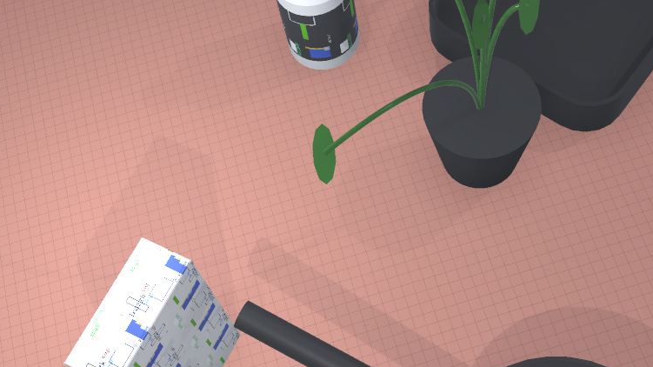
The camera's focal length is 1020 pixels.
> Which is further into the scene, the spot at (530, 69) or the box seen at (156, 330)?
the spot at (530, 69)
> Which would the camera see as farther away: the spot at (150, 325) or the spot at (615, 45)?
the spot at (615, 45)
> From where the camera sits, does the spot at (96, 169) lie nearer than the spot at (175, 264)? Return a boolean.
false
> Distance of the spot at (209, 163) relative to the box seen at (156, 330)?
10 in
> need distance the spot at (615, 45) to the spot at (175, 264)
18 in
